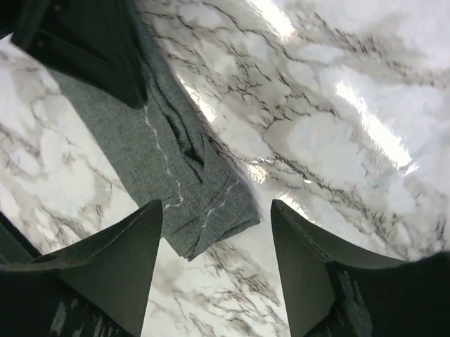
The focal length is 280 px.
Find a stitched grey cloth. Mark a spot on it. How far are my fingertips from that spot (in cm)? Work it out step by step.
Where the fingertips would meet: at (215, 206), depth ≈ 14.9 cm
Stitched grey cloth: at (163, 158), depth ≈ 22.3 cm
Ahead = object depth − fingertip depth = 22.3 − 14.9 = 7.4 cm
Right of the fingertips ≈ -4.5 cm
Down from the fingertips ≈ -2.9 cm
Straight-line distance = √(ahead² + right² + down²) = √(7.4² + (-4.5)² + (-2.9)²) = 9.1 cm
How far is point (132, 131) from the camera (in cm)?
22.8
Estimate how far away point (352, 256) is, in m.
0.07
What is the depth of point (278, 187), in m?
0.22
